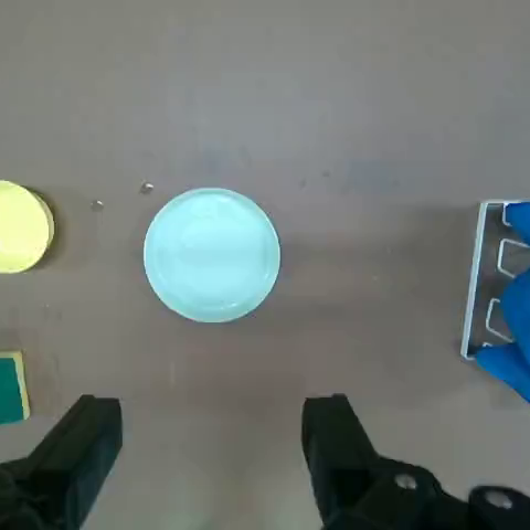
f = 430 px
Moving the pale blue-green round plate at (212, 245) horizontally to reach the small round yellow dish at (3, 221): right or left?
left

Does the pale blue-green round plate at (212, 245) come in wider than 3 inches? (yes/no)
yes

